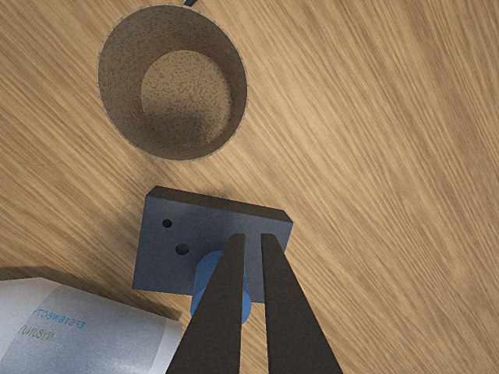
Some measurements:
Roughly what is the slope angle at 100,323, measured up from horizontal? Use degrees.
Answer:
72
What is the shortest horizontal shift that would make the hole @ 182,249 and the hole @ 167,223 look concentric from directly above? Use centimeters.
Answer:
2.4
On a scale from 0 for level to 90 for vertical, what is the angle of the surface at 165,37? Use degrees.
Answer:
86
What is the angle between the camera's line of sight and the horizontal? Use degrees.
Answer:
74
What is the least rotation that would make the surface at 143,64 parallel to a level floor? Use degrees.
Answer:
84
